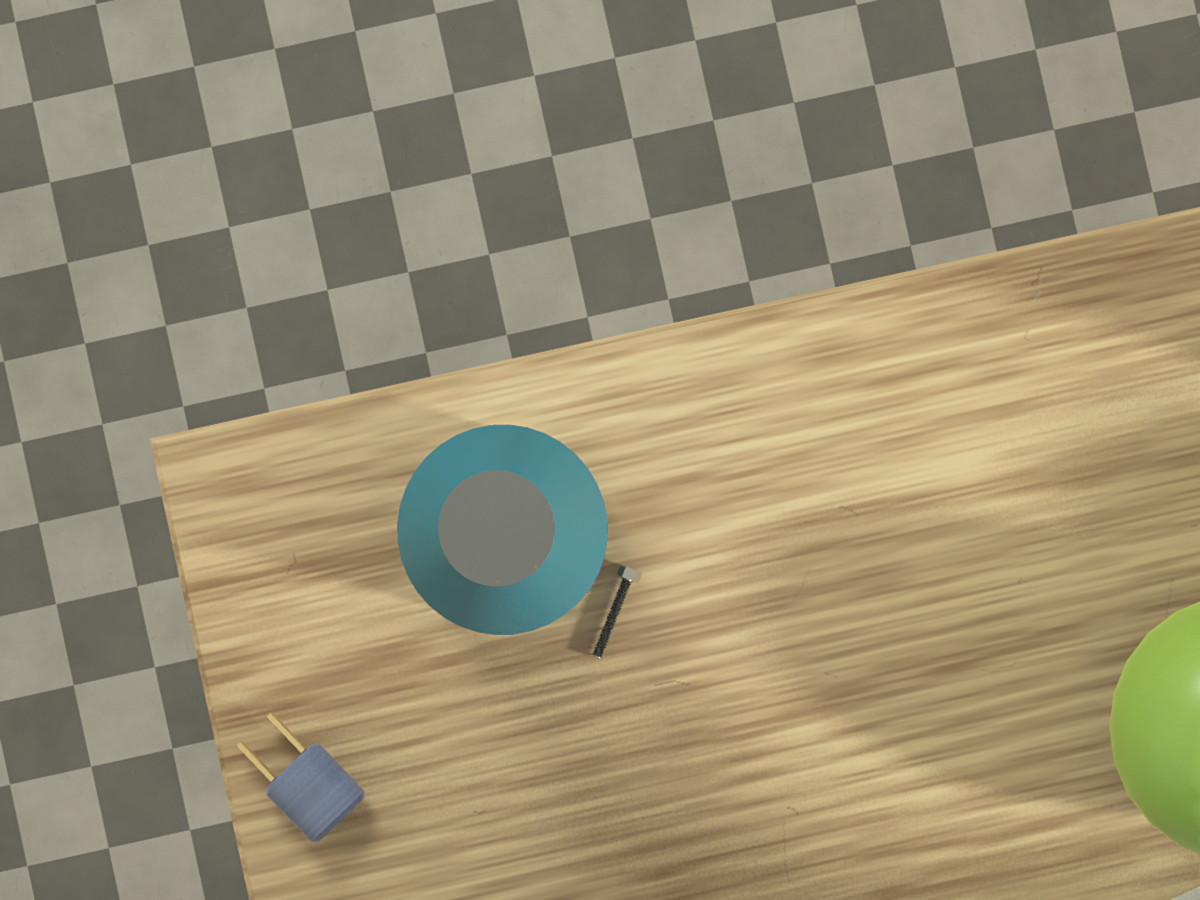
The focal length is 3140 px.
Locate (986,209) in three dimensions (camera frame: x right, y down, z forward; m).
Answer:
(0.228, -0.142, 1.854)

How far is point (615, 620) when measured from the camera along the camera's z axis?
3.169 ft

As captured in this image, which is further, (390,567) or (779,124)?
(779,124)

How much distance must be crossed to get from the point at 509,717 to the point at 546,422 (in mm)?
92

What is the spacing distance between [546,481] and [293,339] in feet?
3.38

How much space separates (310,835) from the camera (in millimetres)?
953

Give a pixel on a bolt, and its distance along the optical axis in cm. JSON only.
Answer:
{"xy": [616, 607], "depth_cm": 96.5}

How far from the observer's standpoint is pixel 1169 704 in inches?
35.63

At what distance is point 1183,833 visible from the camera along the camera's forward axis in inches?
36.02

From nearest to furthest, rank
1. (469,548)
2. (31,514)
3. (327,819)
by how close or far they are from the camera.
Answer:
(469,548) → (327,819) → (31,514)

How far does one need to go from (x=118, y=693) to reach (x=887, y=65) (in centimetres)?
58.5

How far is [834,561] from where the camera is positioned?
97.0 centimetres

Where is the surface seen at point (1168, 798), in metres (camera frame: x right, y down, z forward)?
(0.165, 0.101, 0.909)

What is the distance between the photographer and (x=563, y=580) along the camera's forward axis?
84.6cm

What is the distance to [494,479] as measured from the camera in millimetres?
813

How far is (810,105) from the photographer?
1856 millimetres

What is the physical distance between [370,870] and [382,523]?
0.11m

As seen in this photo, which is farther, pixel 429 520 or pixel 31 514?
pixel 31 514
